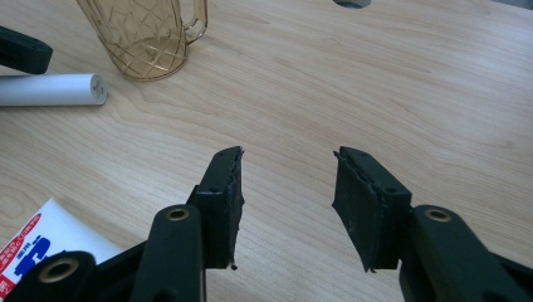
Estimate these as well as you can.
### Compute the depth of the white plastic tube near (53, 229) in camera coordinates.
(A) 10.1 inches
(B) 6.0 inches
B

